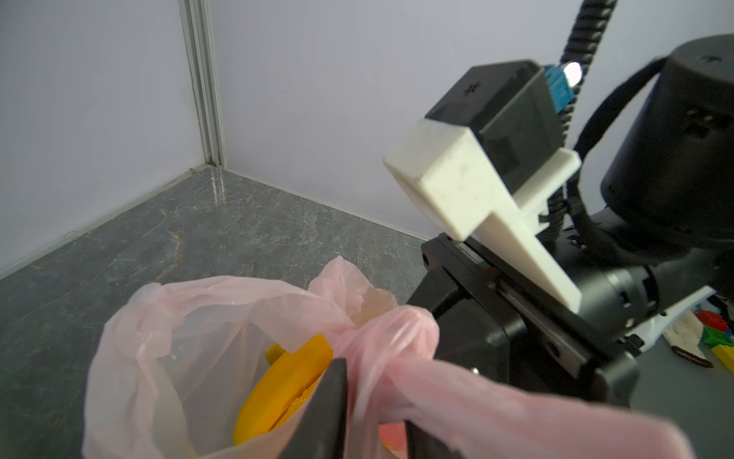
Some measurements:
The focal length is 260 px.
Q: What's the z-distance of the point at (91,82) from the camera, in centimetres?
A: approx. 39.6 cm
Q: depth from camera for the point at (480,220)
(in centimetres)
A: approx. 7.9 cm
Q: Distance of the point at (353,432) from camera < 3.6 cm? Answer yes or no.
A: no
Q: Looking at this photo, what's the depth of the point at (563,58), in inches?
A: approx. 3.4 in
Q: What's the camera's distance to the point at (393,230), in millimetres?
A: approx. 606 mm
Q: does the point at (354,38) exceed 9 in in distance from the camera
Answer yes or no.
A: yes
